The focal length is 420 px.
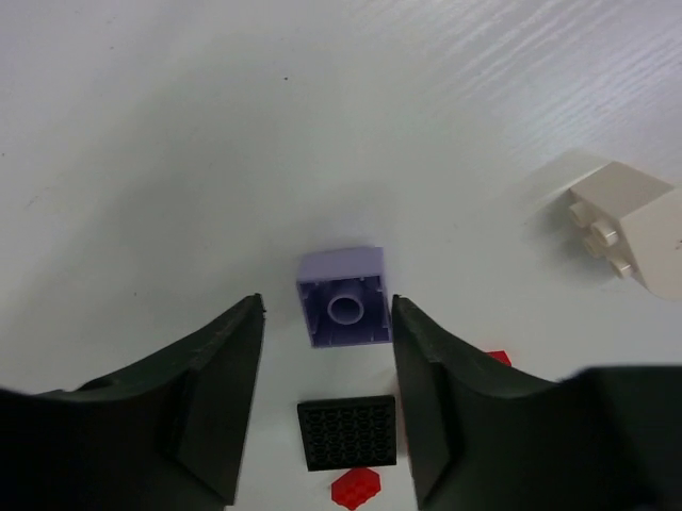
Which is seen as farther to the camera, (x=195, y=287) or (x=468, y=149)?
(x=195, y=287)

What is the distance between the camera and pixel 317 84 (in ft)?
0.457

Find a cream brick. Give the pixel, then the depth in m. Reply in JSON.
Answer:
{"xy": [623, 229], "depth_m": 0.132}

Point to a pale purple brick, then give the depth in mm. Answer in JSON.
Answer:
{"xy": [343, 309], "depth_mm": 148}

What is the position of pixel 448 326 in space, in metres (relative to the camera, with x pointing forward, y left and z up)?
(0.186, -0.046, -0.031)

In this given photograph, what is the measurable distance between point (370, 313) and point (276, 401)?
8.7cm

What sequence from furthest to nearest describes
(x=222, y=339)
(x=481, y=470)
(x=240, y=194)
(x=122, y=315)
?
(x=122, y=315) → (x=240, y=194) → (x=222, y=339) → (x=481, y=470)

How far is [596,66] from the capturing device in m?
0.138

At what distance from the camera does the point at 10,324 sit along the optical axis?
180 millimetres

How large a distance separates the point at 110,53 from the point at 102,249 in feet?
0.240

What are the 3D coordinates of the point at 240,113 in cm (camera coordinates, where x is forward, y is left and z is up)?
(14.3, 3.6, 4.9)

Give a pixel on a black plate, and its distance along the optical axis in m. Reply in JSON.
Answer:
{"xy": [346, 431], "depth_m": 0.209}

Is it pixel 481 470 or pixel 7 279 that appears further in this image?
pixel 7 279

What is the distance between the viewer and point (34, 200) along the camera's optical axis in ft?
0.508

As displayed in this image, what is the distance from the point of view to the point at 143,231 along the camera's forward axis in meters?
0.162

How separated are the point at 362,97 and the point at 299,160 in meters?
0.031

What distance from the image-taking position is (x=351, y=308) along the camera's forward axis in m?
0.149

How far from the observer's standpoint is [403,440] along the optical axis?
22.0 centimetres

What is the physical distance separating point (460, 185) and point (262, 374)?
0.123 meters

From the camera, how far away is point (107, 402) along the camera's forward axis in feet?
0.178
